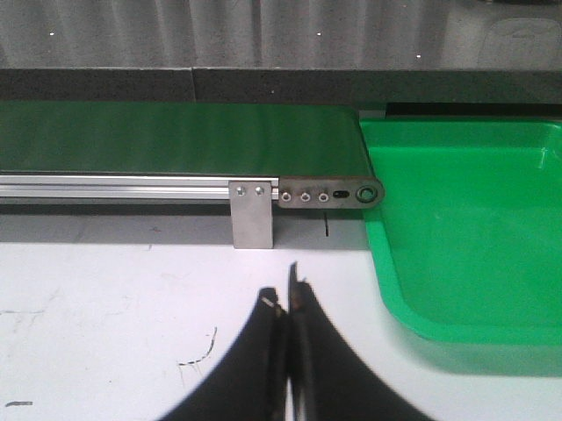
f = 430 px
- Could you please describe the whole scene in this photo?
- A white surface with scattered dark marks fills the foreground, and a bright green, open container sits on the right. Behind the white surface is a flat dark green panel with a silver metal rail and bracket along its front edge, with a dark grey band beyond it. A dark, pointed part of the gripper reaches up from the bottom of the view.
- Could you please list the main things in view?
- A bright green container, a dark green panel with a metal rail and bracket, a marked white surface, and a dark gripper.
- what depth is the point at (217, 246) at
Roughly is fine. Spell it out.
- Thirty-seven centimetres.
